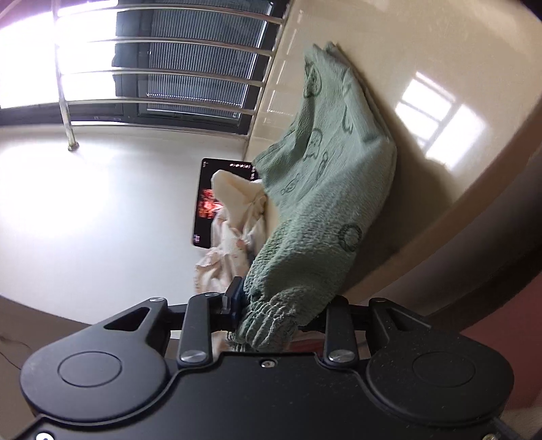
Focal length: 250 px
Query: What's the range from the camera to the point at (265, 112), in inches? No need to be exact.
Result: Around 29 in.
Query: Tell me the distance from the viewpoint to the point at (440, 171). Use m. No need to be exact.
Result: Depth: 0.13 m.
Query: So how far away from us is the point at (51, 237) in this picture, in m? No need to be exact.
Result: 0.66 m, roughly.
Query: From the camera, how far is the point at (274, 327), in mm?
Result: The camera is 90 mm from the point at (274, 327).
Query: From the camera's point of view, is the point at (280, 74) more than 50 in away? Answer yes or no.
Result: no
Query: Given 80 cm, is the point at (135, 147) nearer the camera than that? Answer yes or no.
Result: no
